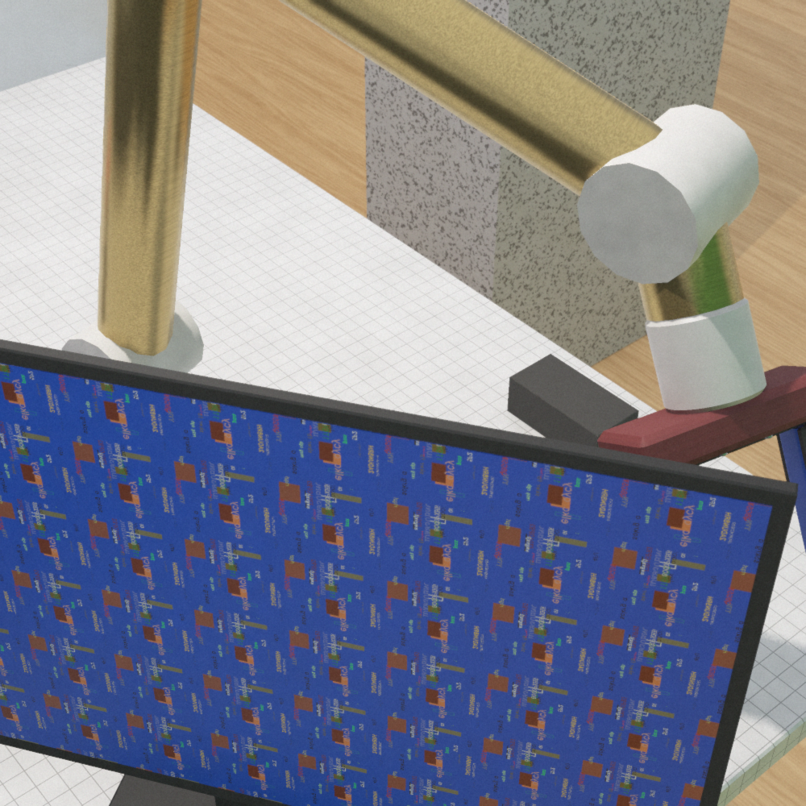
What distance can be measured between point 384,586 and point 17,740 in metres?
0.322

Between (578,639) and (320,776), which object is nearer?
(578,639)

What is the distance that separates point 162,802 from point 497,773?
0.908 feet

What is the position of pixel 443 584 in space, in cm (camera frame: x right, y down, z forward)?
(2.0, 8.9, 68.3)

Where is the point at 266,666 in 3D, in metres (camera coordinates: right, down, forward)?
(-0.075, 0.144, 0.762)

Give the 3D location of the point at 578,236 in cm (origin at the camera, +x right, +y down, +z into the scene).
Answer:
(30.0, -28.5, 239.2)

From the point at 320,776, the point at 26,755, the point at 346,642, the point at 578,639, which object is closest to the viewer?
the point at 578,639

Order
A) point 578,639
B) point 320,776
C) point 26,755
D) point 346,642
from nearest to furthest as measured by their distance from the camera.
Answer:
point 578,639 < point 346,642 < point 320,776 < point 26,755

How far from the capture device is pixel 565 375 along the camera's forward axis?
48.62 inches

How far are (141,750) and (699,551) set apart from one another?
396 mm

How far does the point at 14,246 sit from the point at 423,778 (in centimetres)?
87.4

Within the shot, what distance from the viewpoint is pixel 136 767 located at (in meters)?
0.863

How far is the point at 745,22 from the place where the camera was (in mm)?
3790

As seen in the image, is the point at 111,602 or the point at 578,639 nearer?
the point at 578,639

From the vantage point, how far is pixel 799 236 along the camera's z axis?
298.6 cm

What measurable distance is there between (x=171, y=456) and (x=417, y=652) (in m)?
0.164

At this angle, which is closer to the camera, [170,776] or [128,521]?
[128,521]

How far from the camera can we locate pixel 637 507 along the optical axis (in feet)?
2.024

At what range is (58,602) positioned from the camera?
0.776 m

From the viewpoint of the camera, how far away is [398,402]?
1267mm

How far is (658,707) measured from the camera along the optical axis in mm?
697

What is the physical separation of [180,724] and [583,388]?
0.534 metres

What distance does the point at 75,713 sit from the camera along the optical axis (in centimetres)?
84.3
